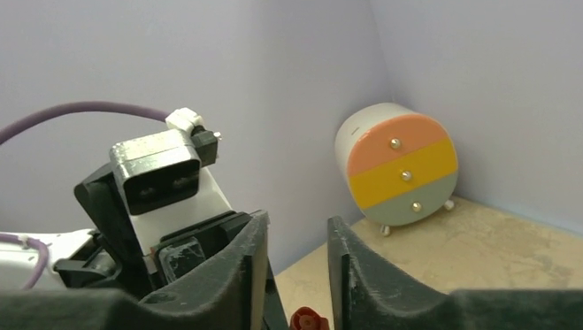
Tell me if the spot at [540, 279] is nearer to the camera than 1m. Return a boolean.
true
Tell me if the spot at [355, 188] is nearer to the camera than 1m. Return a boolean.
true
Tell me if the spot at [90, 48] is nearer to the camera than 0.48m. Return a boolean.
false
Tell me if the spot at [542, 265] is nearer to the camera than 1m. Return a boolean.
true
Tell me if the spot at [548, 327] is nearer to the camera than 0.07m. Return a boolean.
true
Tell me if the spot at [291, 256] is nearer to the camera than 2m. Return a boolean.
true
